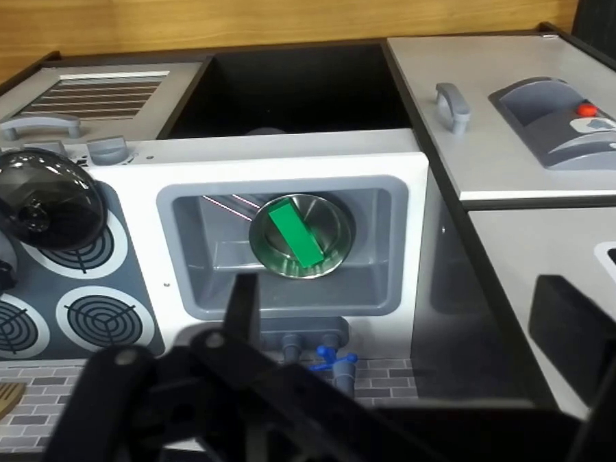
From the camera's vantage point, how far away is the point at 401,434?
0.078 m

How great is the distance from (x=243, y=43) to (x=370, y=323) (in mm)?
595

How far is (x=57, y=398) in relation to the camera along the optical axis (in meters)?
0.616

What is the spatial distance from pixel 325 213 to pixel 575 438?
0.522m

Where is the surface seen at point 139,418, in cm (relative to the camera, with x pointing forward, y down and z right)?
(9.7, 3.6, -3.3)

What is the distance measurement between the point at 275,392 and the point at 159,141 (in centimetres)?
47.6

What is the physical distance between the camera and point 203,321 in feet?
2.006

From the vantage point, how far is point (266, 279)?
2.062 feet

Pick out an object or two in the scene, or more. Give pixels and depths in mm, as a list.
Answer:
- green block (297, 234): 596 mm
- sink (196, 270): 587 mm
- silver pan (338, 223): 599 mm

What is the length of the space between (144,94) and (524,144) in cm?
51.1

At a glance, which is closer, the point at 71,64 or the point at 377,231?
the point at 377,231

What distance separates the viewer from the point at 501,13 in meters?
0.892

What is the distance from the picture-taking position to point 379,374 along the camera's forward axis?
608mm

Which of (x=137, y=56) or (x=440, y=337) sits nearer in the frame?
(x=440, y=337)

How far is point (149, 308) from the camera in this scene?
0.604m

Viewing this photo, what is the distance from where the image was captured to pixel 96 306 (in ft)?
1.984

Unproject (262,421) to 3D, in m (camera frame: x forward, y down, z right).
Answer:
(0.092, 0.035, -0.008)

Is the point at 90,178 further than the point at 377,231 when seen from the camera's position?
No
